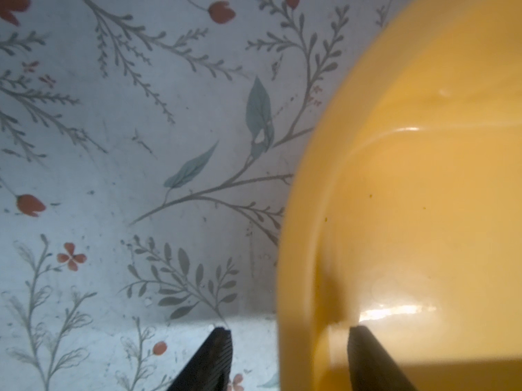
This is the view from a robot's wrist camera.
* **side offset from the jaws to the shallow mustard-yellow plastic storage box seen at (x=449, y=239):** right by 70 millimeters
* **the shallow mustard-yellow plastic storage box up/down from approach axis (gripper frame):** up by 31 millimeters
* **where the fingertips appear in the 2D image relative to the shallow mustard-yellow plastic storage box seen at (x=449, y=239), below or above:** below
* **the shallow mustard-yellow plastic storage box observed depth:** 100 millimeters
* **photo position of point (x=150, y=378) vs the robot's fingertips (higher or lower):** lower
